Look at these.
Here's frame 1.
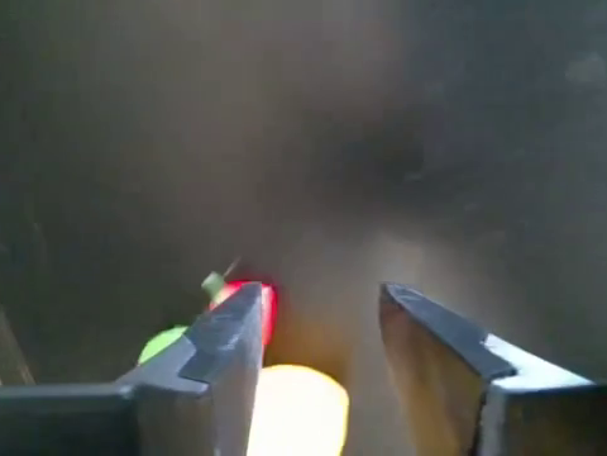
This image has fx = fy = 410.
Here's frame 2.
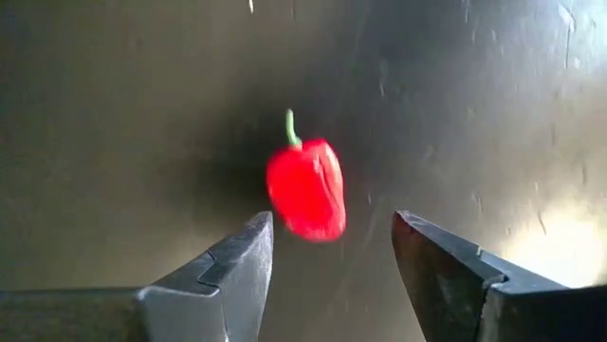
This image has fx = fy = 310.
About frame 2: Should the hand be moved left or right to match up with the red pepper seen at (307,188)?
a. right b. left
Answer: b. left
